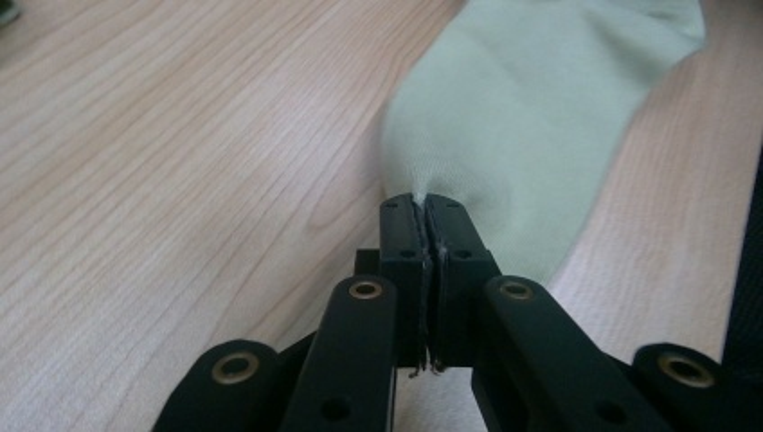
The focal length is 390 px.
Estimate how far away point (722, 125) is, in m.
0.16
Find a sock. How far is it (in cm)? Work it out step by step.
Position in the image: (529, 116)
Opposite edges: (442, 36), (615, 146)
Span in the image = sqrt((615 - 442)**2 + (146 - 36)**2) = 205 px
Physical span ~ 7.9 cm
Distance = focal length * physical span / span in the image = 390 * 7.9 / 205 = 15.0 cm
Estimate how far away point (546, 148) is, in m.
0.14
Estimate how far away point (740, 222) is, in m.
0.14
